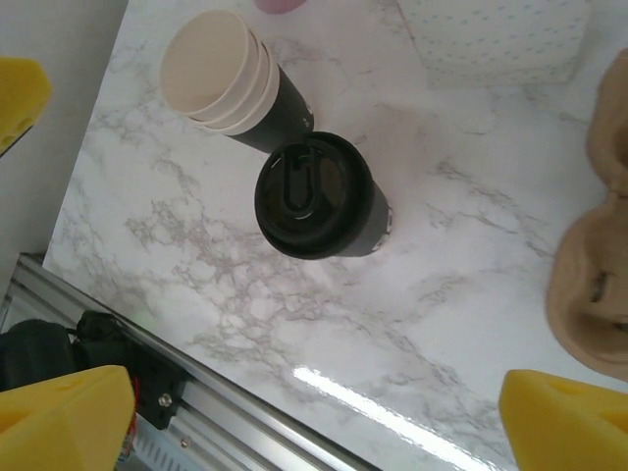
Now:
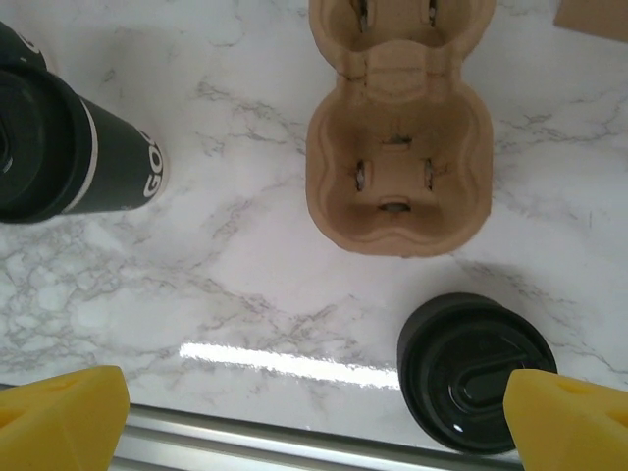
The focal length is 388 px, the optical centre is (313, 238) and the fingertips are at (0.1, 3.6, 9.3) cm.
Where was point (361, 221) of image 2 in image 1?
[598, 336]
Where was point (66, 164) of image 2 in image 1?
[349, 223]
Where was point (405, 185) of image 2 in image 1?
out of view
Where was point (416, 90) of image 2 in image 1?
out of view
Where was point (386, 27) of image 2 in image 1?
out of view
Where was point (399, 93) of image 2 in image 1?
out of view
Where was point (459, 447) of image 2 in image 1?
out of view
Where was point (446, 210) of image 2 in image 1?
out of view
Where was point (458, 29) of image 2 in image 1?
out of view
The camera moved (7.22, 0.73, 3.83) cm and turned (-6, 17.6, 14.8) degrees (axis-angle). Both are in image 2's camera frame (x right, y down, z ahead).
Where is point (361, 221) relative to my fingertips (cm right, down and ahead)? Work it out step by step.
Match in image 1: (598, 336)
Lens distortion: small
Corrected for the turn = (598, 336) rotated by (6, -17.6, -14.8) degrees = (451, 233)
Parallax in x = 451 − 361 = 90 px
Pixels from centre = 451 − 313 = 138 px
Depth = (focal length × move right − pixels from centre × move ahead) / parallax = (388 × 7.22 − 138 × 3.83) / 90 = (2801.36 − 528.54) / 90 = 2272.82 / 90 = 25.3 cm
Right of the camera = (x − centre x) × depth / focal length = (361 − 313) × 25.3 / 388 = 3.1 cm
Down from the camera = (y − centre y) × depth / focal length = (221 − 238) × 25.3 / 388 = -1.1 cm
From the fingertips = (right, down, depth) − fingertips = (3.1, -1.1, 25.3) − (0.1, 3.6, 9.3) = (3.0, -4.7, 16.0) cm
Between the fingers? no
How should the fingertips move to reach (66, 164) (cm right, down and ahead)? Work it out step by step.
Match in image 1: (349, 223)
Lens distortion: small
Corrected for the turn = (349, 223) rotated by (6, -17.6, -14.8) degrees = (219, 188)
Parallax in x = 219 − 66 = 153 px
Pixels from centre = 219 − 313 = -94 px
Depth = (focal length × move right − pixels from centre × move ahead) / parallax = (388 × 7.22 − (-94) × 3.83) / 153 = (2801.36 − (-360.02)) / 153 = 3161.38 / 153 = 20.7 cm
Right of the camera ≈ -13.4 cm
Down from the camera ≈ -4.0 cm
From the fingertips = (right, down, depth) − fingertips = (-13.4, -4.0, 20.7) − (0.1, 3.6, 9.3) = (-13.5, -7.6, 11.4) cm
Between the fingers? no
